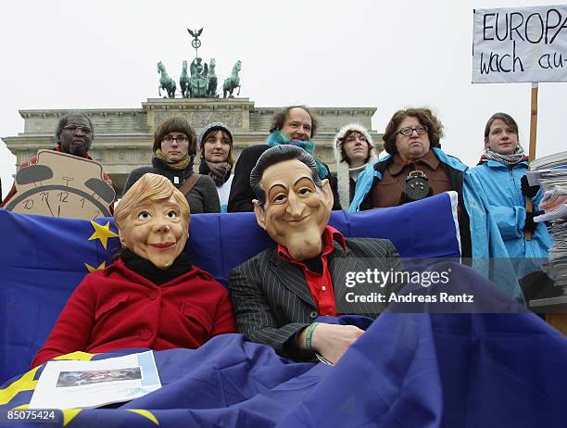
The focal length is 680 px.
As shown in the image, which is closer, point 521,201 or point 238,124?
point 521,201

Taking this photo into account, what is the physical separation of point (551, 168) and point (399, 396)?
2.14m

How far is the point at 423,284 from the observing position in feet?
4.17

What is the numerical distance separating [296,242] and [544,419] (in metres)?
1.58

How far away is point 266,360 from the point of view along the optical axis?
2092mm

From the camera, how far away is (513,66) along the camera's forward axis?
4477mm

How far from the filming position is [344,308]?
2223 mm

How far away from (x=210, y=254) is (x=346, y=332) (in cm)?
114

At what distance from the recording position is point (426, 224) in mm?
3164

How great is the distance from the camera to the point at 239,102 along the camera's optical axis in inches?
1106

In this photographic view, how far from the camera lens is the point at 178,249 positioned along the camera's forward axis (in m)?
2.74

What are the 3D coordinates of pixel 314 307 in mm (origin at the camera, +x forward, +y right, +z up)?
(2494, 115, -344)

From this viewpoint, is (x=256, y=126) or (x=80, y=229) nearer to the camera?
(x=80, y=229)

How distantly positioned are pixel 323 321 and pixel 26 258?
4.67 feet

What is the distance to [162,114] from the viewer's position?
91.1 ft

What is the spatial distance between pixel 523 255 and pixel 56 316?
8.50 ft

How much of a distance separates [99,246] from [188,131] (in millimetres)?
1219

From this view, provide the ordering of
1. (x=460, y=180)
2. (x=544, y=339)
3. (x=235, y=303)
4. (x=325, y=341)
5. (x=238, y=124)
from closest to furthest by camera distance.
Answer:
1. (x=544, y=339)
2. (x=325, y=341)
3. (x=235, y=303)
4. (x=460, y=180)
5. (x=238, y=124)

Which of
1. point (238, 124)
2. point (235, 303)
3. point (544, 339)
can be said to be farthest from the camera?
point (238, 124)

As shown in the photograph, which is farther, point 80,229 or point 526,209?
point 526,209

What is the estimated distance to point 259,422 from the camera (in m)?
1.61

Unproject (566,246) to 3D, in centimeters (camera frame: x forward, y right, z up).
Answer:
(286, 120, -14)

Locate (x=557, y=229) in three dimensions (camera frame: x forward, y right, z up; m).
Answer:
(2.95, 1.20, -0.07)
